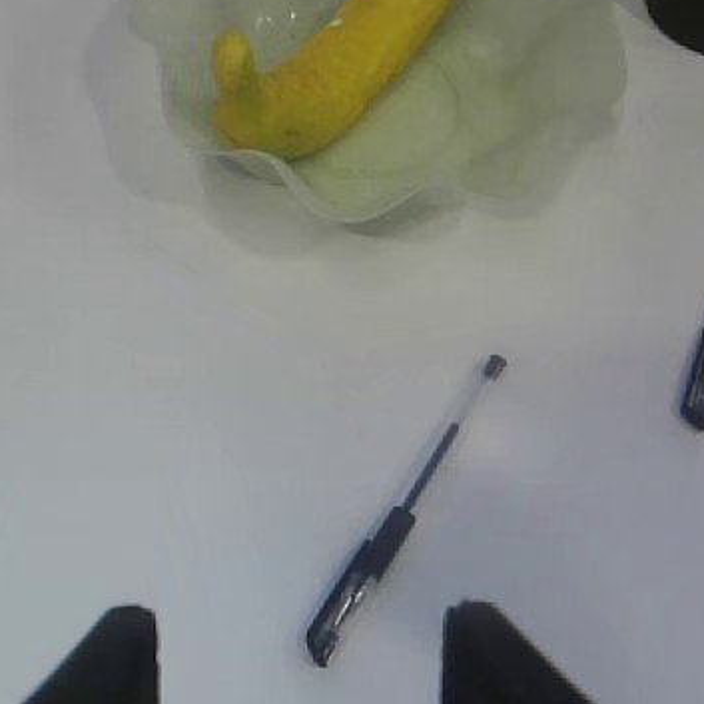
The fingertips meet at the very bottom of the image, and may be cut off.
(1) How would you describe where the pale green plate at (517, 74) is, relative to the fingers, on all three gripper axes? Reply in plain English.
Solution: From the current fingertip position, the pale green plate is reached by moving 108 mm to the right, 55 mm up and 403 mm forward.
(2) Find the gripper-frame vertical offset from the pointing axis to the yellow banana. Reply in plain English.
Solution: In the wrist view, the vertical jog that puts the tool tip in line with the yellow banana is 44 mm up.
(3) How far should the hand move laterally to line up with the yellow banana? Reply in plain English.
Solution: Taken left-right from the claw, the yellow banana is located 2 mm to the left.
